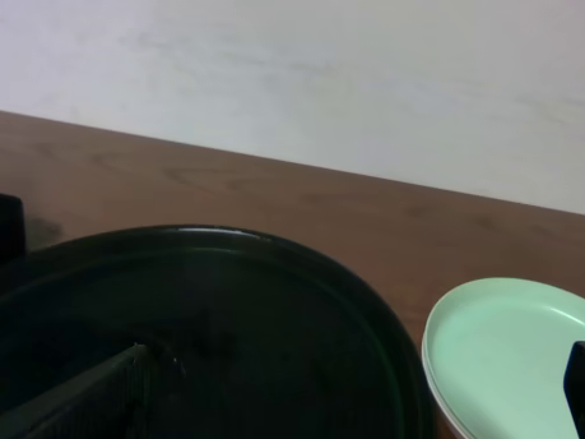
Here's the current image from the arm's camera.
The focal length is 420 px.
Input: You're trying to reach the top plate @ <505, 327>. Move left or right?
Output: Right
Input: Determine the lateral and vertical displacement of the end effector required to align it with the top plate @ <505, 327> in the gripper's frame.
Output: Right by 12.3 cm, down by 14.3 cm
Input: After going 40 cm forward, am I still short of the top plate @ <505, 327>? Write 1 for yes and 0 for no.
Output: 0
